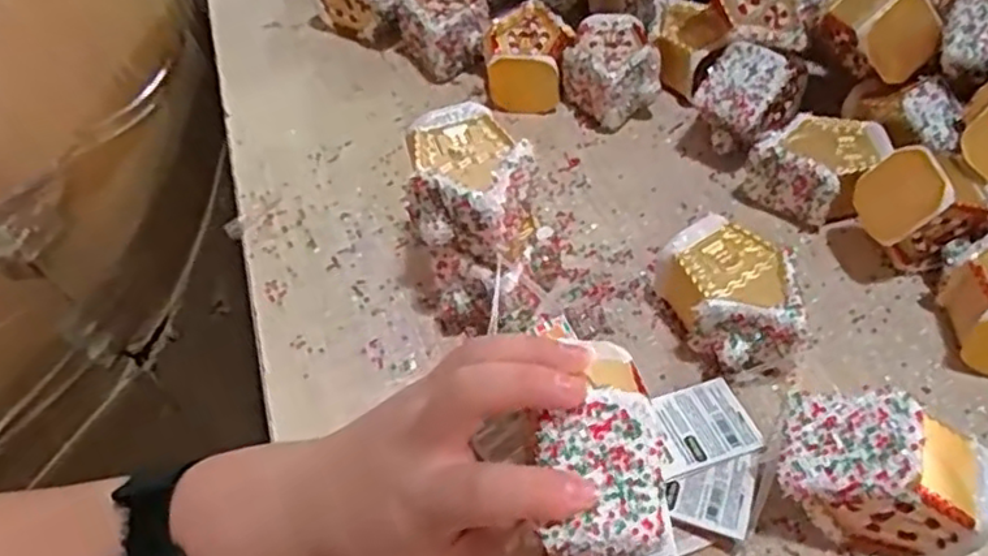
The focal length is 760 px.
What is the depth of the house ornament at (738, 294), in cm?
40.2
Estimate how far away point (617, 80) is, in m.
0.526
